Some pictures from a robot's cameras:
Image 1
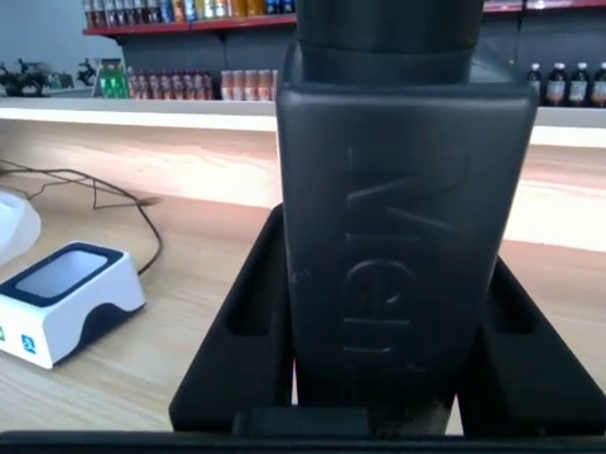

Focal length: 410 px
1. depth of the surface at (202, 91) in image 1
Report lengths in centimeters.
221.0 cm.
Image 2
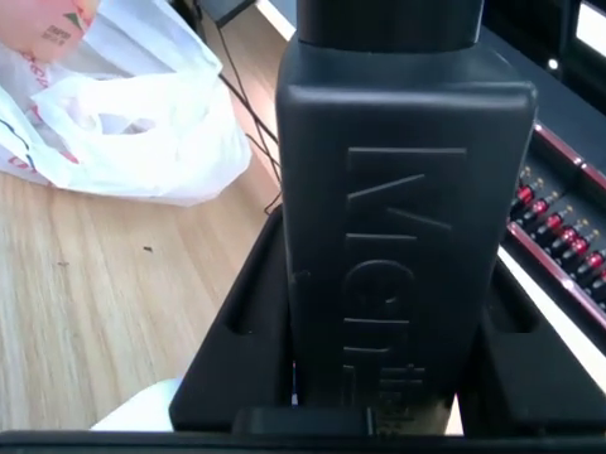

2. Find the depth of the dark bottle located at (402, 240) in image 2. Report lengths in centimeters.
6.5 cm.
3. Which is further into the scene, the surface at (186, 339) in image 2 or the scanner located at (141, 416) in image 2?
The surface at (186, 339) in image 2.
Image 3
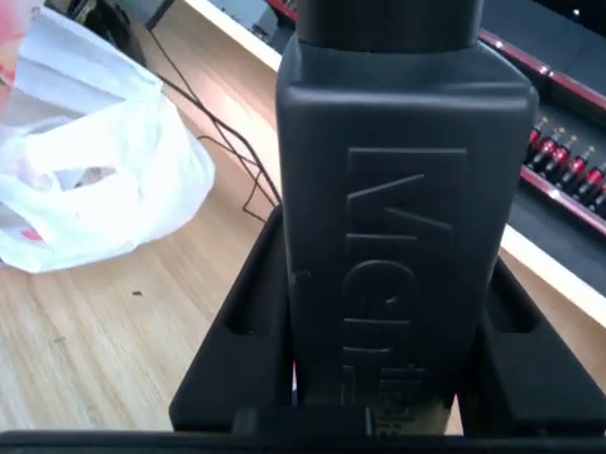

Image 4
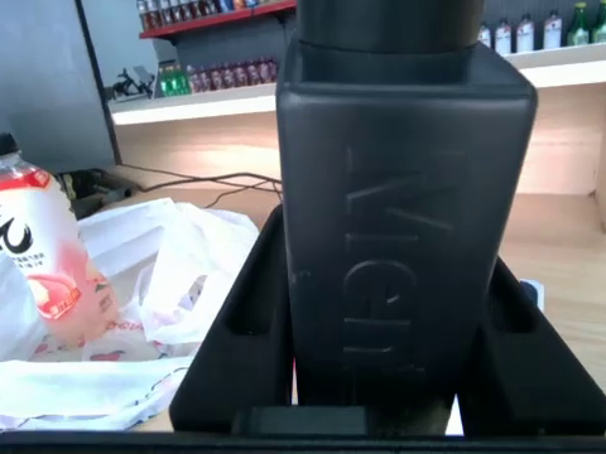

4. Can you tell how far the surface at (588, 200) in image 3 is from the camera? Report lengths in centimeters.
159.6 cm.
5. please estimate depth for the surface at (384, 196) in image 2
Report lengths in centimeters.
6.1 cm.
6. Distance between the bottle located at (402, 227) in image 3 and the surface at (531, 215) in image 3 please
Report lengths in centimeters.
195.6 cm.
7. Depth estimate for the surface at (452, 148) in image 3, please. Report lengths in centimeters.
5.5 cm.
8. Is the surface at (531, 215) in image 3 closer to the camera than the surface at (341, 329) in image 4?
No.
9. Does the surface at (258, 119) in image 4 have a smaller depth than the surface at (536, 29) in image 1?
Yes.
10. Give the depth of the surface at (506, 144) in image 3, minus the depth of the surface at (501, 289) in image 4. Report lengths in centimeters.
-3.7 cm.
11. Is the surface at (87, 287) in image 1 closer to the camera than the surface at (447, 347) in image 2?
No.
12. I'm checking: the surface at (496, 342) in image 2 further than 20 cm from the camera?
No.
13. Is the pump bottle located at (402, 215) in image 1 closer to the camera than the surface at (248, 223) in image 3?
Yes.
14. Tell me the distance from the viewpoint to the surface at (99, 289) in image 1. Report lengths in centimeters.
41.0 cm.
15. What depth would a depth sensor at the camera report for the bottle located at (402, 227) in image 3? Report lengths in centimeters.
6.3 cm.
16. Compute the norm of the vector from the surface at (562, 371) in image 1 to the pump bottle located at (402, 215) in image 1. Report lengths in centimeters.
4.0 cm.
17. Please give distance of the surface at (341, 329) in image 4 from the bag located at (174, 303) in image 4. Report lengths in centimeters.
37.1 cm.
